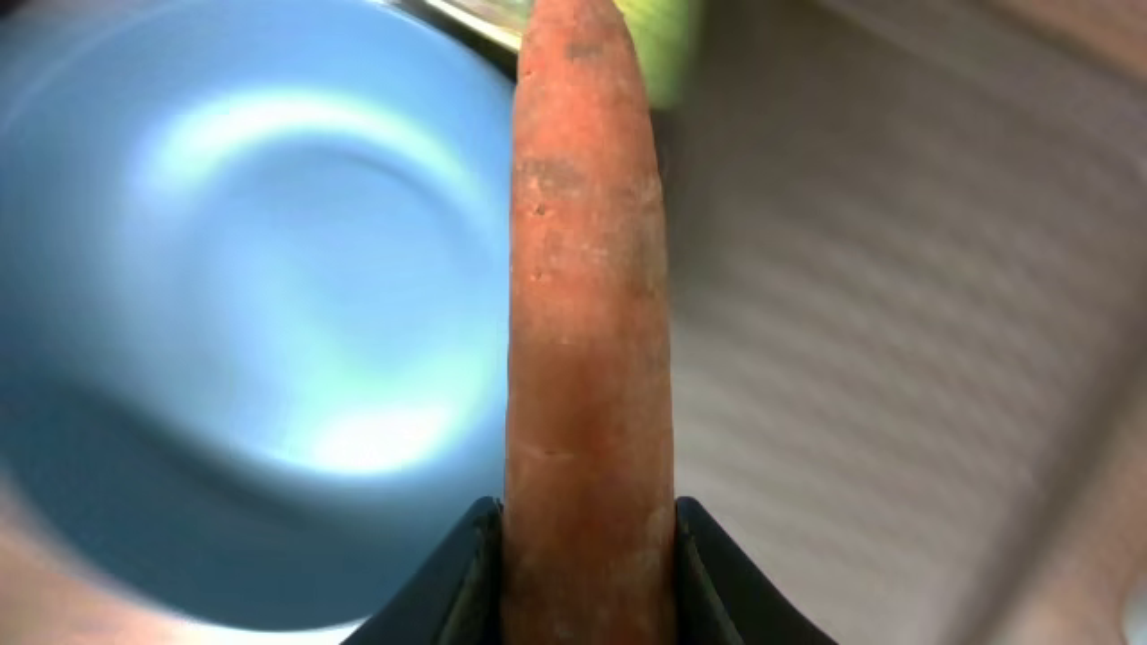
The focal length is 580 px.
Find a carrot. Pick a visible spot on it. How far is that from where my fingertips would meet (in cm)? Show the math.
Where the fingertips would meet: at (572, 529), depth ≈ 9.5 cm
Carrot: at (586, 520), depth ≈ 7.7 cm
Forward = object depth − fingertip depth = 7.7 − 9.5 = -1.8 cm
Right of the fingertips ≈ 0.2 cm
Down from the fingertips ≈ -0.8 cm
Total distance = √(forward² + right² + down²) = √((-1.8)² + 0.2² + (-0.8)²) = 2.0 cm
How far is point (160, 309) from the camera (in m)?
0.210
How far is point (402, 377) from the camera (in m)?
0.228
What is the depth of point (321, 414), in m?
0.230
